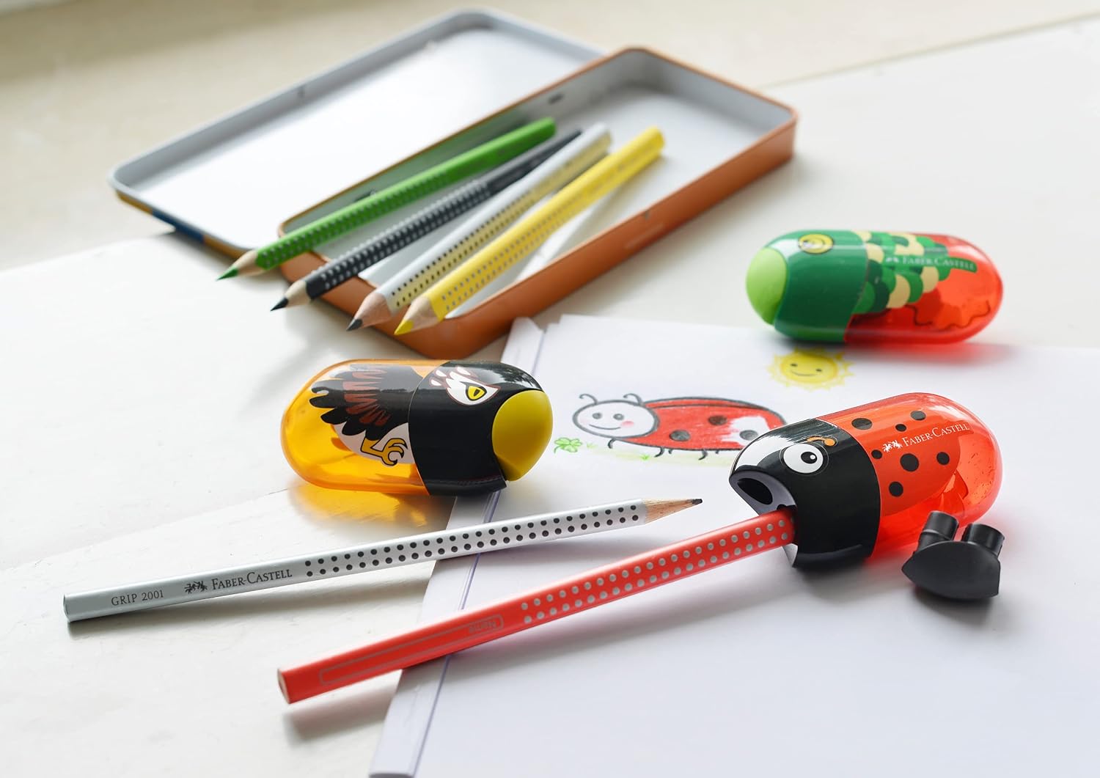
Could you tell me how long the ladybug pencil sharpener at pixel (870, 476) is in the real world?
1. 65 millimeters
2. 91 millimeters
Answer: 1
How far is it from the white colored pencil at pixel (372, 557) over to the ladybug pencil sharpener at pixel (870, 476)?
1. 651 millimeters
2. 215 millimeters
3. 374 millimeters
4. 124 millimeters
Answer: 4
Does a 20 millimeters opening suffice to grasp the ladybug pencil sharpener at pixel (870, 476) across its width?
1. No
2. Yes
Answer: 1
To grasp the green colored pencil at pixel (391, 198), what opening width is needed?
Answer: 7 millimeters.
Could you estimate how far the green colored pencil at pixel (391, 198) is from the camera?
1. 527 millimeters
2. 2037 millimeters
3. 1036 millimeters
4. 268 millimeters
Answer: 1
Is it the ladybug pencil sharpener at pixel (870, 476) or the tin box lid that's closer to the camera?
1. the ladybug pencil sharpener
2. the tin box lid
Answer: 1
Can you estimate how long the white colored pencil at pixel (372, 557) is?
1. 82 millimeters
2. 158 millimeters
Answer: 2
